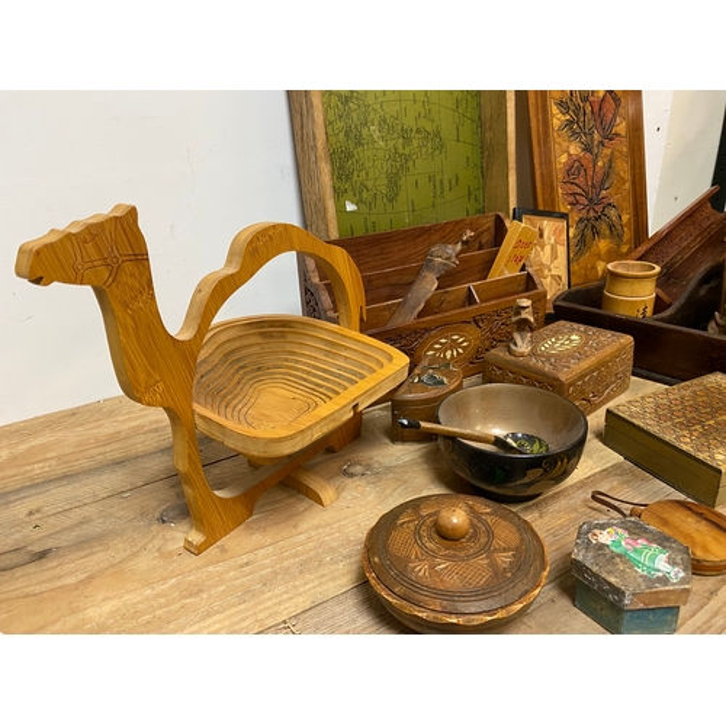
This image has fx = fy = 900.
Q1. Can you tell how far the carved wooden lidded bowl near (455, 564) is from the camera in centimetres? Digits only.
A1. 73.0

Q2. Quick check: width of the carved wooden lidded bowl near (455, 564) in centimetres? Digits only.
A2. 15.0

Q3. Estimate depth: the wooden spoon in bowl near (482, 436). (Unit: centimetres) Digits only.
A3. 83.8

